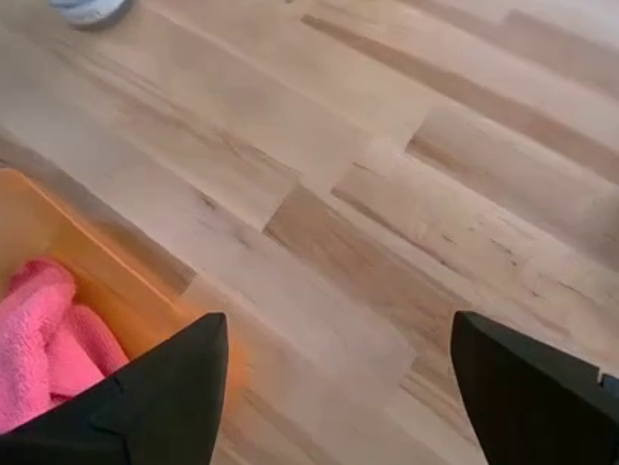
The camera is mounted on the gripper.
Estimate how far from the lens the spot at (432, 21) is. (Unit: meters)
Roughly 0.327 meters from the viewpoint.
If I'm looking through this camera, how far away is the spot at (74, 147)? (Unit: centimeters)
Looks like 35.5 centimeters.
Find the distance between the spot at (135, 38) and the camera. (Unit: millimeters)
Depth: 370 millimeters.
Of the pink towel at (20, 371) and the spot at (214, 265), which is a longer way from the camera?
The spot at (214, 265), by depth.
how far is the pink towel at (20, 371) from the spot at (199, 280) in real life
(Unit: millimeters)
It's about 110 millimeters.
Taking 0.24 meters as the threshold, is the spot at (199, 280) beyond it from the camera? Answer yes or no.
yes
